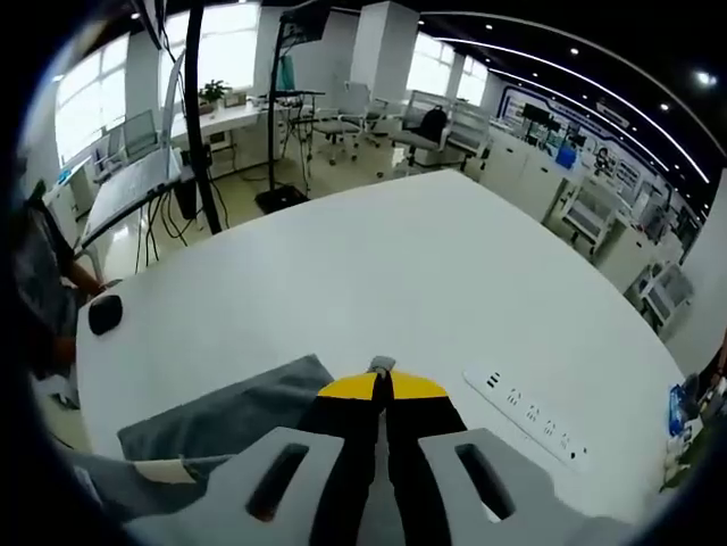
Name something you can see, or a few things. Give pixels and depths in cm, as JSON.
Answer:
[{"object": "power strip", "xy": [532, 416], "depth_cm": 22.6}]

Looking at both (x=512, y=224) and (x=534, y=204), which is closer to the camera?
(x=512, y=224)

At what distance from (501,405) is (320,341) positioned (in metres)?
0.25

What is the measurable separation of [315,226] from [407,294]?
0.716 feet

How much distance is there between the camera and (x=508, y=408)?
9.35 inches

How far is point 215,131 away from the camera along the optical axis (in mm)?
1233

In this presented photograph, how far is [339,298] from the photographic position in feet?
1.10

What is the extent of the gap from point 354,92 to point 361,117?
17.15 inches

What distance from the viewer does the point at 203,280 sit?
311mm

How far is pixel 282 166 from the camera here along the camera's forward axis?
7.732 feet

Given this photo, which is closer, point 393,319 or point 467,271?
point 393,319

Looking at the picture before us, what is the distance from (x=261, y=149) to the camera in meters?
2.25

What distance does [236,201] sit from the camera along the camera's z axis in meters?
1.81

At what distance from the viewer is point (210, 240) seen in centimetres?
37.6

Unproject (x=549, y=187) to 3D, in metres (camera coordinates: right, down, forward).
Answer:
(1.635, -0.740, 1.742)

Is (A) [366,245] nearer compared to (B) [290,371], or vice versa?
(B) [290,371]

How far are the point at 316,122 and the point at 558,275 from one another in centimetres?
287.9

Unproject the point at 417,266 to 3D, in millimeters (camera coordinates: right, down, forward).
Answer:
(72, 2, 407)
